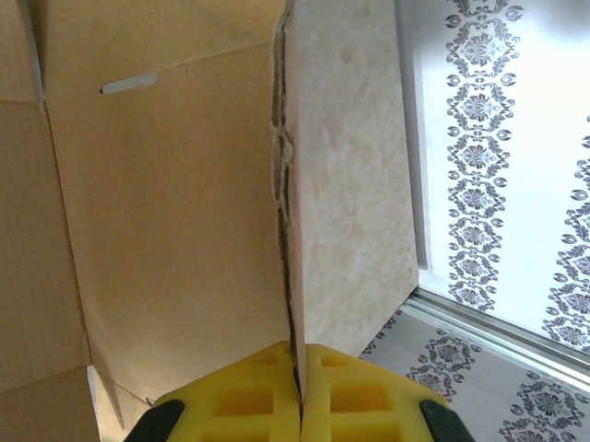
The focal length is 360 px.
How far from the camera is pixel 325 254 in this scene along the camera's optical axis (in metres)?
0.38

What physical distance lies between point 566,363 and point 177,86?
576mm

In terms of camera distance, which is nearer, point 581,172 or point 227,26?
point 227,26

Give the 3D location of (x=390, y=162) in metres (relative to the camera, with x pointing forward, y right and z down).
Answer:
(0.427, 0.112, -0.074)

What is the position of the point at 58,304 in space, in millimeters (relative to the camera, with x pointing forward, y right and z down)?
(215, -141, 48)

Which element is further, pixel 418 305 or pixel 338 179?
pixel 418 305

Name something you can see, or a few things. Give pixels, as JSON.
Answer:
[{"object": "paper box", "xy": [166, 230]}]

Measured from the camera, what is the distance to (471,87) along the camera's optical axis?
38.7cm

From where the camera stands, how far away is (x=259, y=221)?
0.15m

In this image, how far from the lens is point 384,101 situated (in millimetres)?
388

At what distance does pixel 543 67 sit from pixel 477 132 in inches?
3.52

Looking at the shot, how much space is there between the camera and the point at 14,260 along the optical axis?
19.6 centimetres

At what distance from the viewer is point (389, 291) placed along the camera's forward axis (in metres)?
0.51

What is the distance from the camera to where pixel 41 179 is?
20.0 cm

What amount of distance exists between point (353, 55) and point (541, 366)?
479mm

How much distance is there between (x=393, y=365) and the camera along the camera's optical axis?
561 millimetres

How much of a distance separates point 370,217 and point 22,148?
13.12 inches

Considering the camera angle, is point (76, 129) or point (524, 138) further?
point (524, 138)
